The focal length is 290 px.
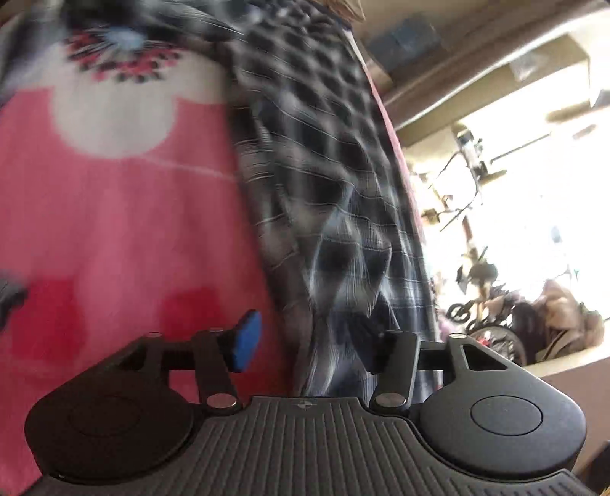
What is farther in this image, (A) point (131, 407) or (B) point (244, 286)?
(B) point (244, 286)

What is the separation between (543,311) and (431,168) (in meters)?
1.31

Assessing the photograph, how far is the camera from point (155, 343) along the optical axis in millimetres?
90

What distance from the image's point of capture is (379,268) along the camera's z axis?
0.28 metres

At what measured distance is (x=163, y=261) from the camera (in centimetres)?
15.5

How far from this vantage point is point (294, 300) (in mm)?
200

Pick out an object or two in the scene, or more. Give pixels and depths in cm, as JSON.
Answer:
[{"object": "plaid garment", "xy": [324, 172], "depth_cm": 27.8}, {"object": "pink blanket", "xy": [114, 229], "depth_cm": 13.6}]

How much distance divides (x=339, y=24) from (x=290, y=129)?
0.45m

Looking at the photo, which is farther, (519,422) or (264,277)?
(264,277)

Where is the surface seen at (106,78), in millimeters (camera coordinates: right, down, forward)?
(-147, -130, 142)

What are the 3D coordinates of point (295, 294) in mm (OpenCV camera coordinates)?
(-6, 29, 201)

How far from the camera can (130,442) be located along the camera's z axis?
45 mm

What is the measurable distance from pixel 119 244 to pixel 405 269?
29.7 cm

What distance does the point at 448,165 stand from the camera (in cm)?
185.7

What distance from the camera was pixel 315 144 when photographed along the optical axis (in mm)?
281

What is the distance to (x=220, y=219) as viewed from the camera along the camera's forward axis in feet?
0.63

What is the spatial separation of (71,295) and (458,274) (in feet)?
7.06

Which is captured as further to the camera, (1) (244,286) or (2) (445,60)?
(2) (445,60)
